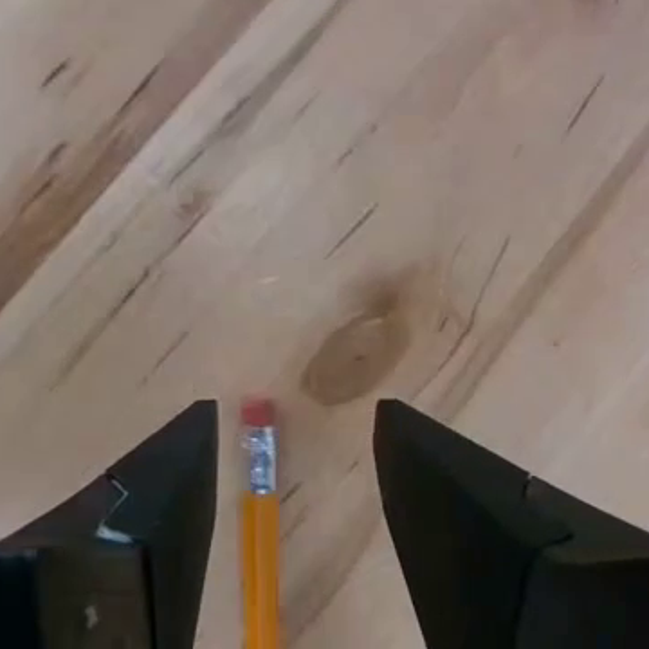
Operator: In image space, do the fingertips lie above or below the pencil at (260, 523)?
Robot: above
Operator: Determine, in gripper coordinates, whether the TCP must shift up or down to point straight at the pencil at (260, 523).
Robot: down
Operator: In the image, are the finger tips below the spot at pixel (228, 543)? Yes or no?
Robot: no
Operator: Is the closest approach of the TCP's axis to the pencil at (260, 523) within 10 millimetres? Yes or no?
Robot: no
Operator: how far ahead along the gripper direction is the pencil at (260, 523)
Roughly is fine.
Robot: 1 centimetre
